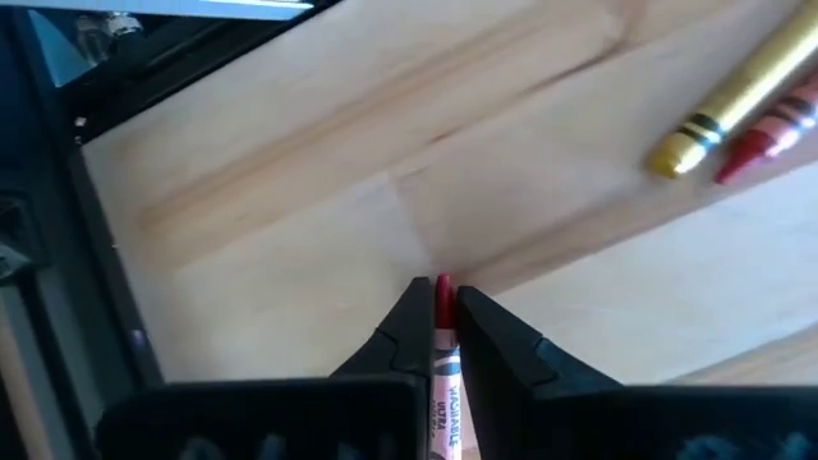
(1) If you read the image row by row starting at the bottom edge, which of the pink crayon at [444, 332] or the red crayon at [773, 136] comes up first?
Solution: The pink crayon.
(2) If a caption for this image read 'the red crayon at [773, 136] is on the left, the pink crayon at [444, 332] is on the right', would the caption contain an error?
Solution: Yes.
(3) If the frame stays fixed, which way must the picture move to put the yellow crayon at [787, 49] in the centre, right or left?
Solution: Left.
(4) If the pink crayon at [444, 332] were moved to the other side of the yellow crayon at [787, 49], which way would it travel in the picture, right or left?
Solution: Right.
